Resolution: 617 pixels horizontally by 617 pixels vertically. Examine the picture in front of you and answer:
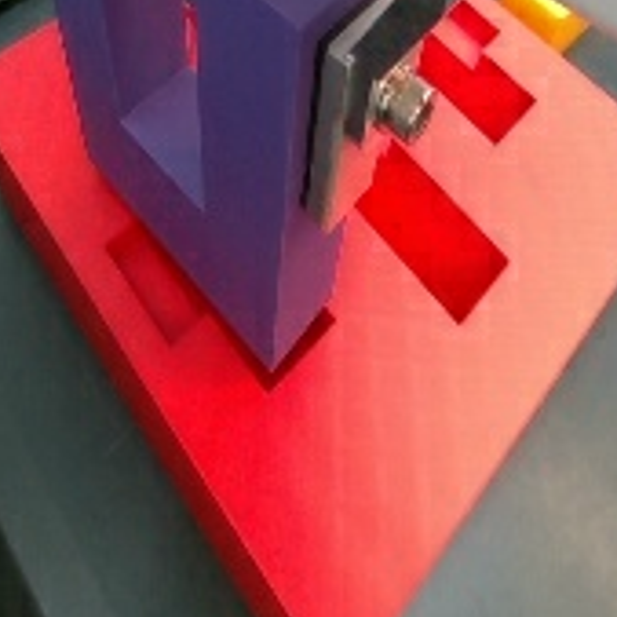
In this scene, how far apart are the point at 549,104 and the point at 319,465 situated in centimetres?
17.2

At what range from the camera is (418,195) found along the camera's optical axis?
0.831 ft

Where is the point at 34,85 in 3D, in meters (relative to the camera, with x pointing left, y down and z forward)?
(0.117, -0.071, 0.229)

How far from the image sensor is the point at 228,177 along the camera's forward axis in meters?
0.143

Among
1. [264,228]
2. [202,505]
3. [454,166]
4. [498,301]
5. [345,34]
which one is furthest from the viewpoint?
[454,166]

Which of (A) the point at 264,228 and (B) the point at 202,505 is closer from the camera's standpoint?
(A) the point at 264,228

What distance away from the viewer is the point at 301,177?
13.1cm

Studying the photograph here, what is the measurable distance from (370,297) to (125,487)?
0.111 m

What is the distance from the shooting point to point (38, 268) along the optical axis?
10.06 inches

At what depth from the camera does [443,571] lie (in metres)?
0.234

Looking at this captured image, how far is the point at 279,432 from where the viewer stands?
189 mm

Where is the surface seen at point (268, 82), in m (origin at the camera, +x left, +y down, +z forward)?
(0.008, -0.035, 0.114)

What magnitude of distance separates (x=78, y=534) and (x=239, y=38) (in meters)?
0.165

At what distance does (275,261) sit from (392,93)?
0.161ft

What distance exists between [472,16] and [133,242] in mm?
193

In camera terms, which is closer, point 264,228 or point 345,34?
point 345,34

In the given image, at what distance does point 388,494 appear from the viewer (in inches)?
7.37

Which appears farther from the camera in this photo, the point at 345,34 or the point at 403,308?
the point at 403,308

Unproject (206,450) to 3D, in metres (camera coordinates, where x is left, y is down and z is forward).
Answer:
(0.033, 0.034, 0.182)

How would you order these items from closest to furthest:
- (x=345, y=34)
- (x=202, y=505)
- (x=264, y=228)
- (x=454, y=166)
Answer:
(x=345, y=34) → (x=264, y=228) → (x=202, y=505) → (x=454, y=166)

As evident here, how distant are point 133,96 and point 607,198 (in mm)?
197

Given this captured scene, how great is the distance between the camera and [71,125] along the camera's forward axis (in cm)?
22.4

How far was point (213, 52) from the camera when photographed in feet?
0.401
